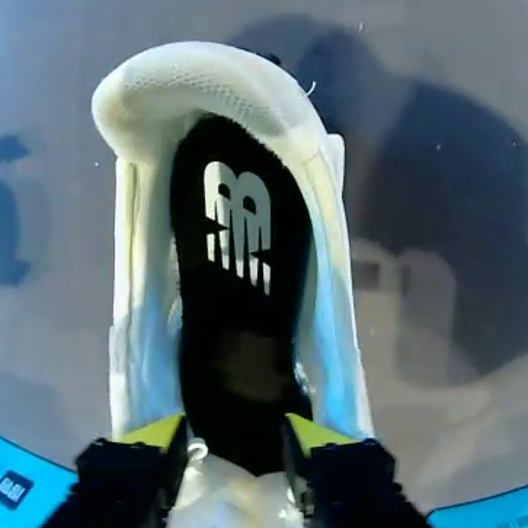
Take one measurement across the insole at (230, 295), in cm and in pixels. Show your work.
True span: about 5.7 cm
Opposite edges: (183, 298), (303, 292)
Span in pixels = sqrt((303 - 183)^2 + (298 - 292)^2) = 120 px
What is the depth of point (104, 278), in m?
0.199
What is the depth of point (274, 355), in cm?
14.7
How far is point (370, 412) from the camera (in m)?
0.199
